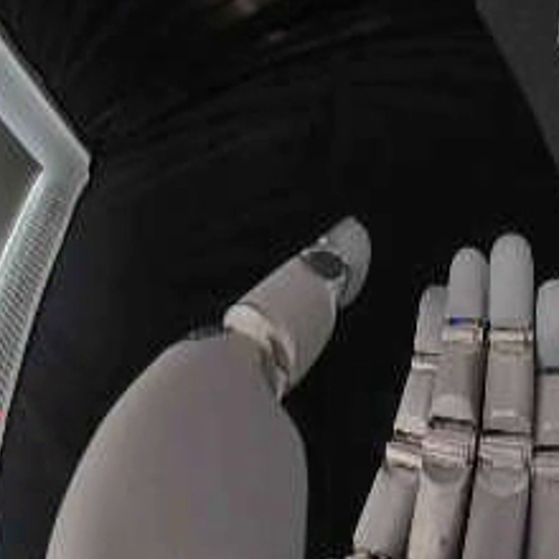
The real-world distance between the spot at pixel column 115, row 26 and the spot at pixel column 250, row 16 is approximately 2.0 ft.
The real-world distance between the spot at pixel column 67, row 186 and the spot at pixel column 54, row 227 is approximately 0.7 ft.
The real-world distance between the spot at pixel column 95, row 148 and the spot at pixel column 54, row 92 is approximately 1.2 ft.
Of the spot at pixel column 95, row 148 and the spot at pixel column 54, row 242, the one nearer the lens is the spot at pixel column 54, row 242.
The spot at pixel column 54, row 92 has a depth from the camera of 5.6 ft.
